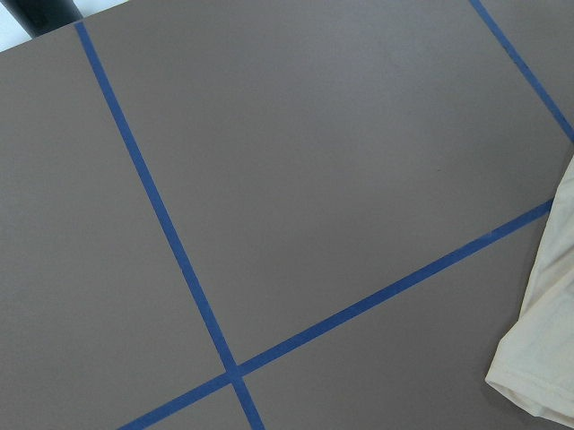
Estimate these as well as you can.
- Tell me the distance from the viewpoint to the spot at pixel <66, 253>. Round it.
- 38 centimetres
- What's the range from the camera to the spot at pixel <524, 132>? Round it.
- 42 centimetres
- Nearer to camera: the spot at pixel <283, 38>, or the spot at pixel <378, 279>?
- the spot at pixel <378, 279>
- Could you estimate how far the spot at pixel <317, 39> is from the camera? Round it.
- 44 centimetres
- Tell which is farther away: the spot at pixel <227, 15> or the spot at pixel <125, 308>.
- the spot at pixel <227, 15>
